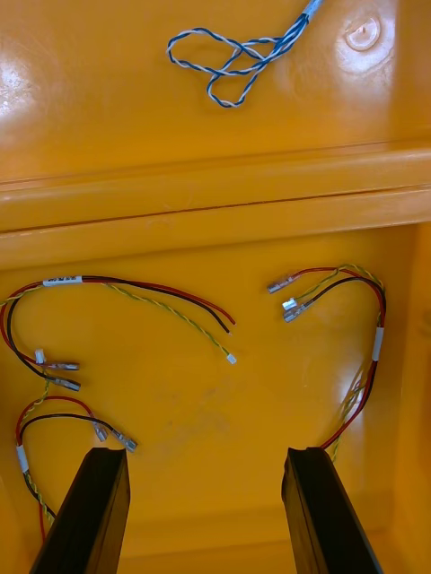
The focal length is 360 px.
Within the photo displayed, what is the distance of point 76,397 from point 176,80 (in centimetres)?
20.6

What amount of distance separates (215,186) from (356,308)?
0.140 meters

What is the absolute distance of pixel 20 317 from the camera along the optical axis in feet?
0.724

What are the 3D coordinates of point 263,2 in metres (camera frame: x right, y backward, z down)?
(0.028, -0.175, -0.142)

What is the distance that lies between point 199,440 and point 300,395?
80 millimetres

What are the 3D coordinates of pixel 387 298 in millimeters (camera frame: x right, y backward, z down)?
(117, -230, 8)

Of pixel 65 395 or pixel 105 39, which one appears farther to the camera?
pixel 65 395

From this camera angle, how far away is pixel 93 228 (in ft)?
0.472

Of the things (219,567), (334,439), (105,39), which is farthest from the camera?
(219,567)

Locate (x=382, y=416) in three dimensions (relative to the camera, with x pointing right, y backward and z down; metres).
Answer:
(0.129, -0.261, 0.097)

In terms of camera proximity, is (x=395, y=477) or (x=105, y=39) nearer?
(x=105, y=39)

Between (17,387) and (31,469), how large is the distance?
0.231 ft

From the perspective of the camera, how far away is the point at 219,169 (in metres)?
0.141

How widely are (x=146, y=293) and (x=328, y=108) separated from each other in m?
0.149

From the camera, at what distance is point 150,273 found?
216 mm

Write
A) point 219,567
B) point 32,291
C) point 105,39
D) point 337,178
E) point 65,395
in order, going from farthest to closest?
1. point 219,567
2. point 65,395
3. point 32,291
4. point 105,39
5. point 337,178

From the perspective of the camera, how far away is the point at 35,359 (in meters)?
0.229

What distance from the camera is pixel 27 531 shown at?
0.277m

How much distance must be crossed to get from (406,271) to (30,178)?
234 millimetres

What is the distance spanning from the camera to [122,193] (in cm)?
14.0

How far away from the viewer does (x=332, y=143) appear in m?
0.199

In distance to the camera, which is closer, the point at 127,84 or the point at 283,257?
the point at 127,84

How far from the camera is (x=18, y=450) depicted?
24.8 cm
